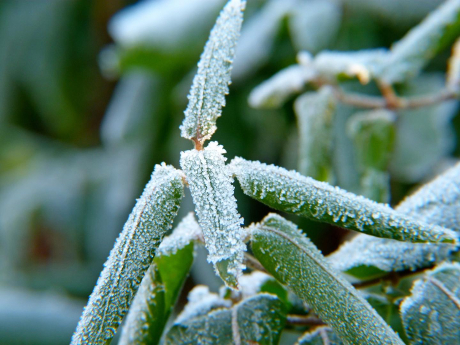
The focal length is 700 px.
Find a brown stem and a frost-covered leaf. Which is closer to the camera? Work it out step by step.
Brown stem: pixel (388, 278), depth ≈ 18.7 cm
Frost-covered leaf: pixel (130, 256), depth ≈ 14.8 cm
Compare the depths: 14.8 < 18.7
Closer to the camera: frost-covered leaf
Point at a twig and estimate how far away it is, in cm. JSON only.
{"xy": [392, 100], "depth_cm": 25.5}
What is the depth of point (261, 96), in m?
0.253
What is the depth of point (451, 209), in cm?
17.8
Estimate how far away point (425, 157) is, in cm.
30.9
